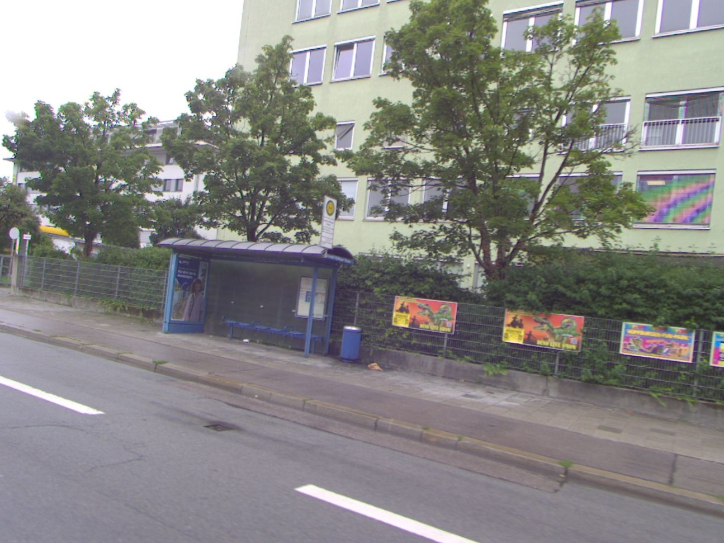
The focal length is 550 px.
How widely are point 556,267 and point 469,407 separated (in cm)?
370

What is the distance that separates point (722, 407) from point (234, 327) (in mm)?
11484

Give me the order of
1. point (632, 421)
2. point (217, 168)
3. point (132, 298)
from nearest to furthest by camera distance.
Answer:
1. point (632, 421)
2. point (217, 168)
3. point (132, 298)

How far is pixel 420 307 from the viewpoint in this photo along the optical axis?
13.1 m

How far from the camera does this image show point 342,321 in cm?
1461

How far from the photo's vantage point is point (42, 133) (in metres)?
19.7

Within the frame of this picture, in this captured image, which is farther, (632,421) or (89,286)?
(89,286)

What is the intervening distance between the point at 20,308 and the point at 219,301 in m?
7.58

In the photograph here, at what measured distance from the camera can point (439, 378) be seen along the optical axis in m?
12.5

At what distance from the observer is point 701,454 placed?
7903mm

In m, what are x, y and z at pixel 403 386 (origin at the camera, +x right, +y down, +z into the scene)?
(0.85, 2.25, 11.09)

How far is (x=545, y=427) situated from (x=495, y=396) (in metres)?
2.27

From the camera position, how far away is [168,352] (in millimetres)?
12430

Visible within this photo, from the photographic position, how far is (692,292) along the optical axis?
10.4 m

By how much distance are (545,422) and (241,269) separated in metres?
10.3

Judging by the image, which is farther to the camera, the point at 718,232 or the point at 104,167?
the point at 104,167

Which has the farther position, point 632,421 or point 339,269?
point 339,269

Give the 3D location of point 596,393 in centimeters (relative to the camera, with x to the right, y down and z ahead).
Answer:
(466, 235, 1095)

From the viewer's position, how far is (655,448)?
26.1 ft

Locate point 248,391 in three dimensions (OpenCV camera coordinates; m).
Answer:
(-1.92, 1.95, 9.18)

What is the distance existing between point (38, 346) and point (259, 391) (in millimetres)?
5835

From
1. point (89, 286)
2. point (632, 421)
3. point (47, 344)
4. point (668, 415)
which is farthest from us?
point (89, 286)

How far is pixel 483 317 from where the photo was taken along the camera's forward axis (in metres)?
12.6
